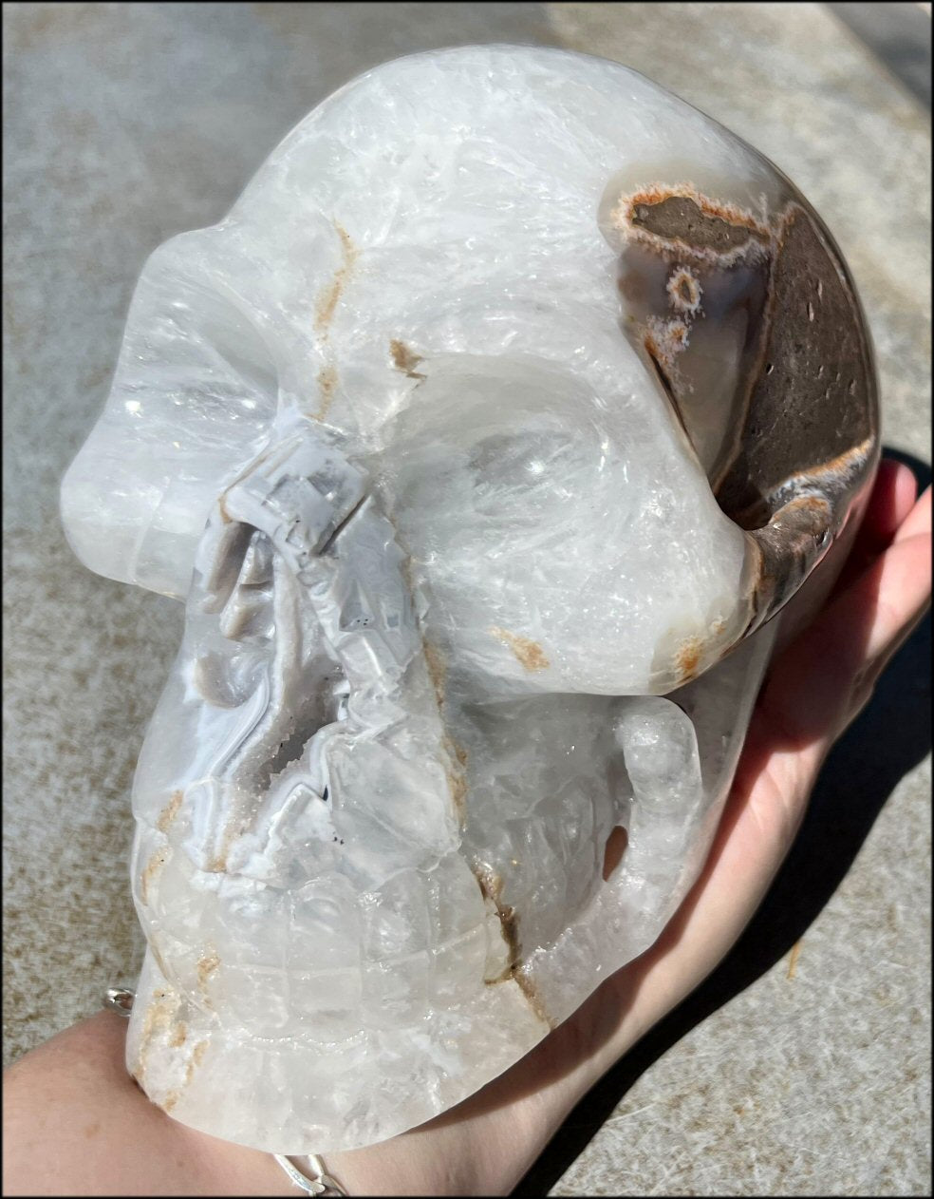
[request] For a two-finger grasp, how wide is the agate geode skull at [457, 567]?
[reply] Approximately 11.0 cm.
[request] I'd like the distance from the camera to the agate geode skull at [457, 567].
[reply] Approximately 26.4 cm.
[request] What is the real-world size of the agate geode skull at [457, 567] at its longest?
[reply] Approximately 17.5 cm.
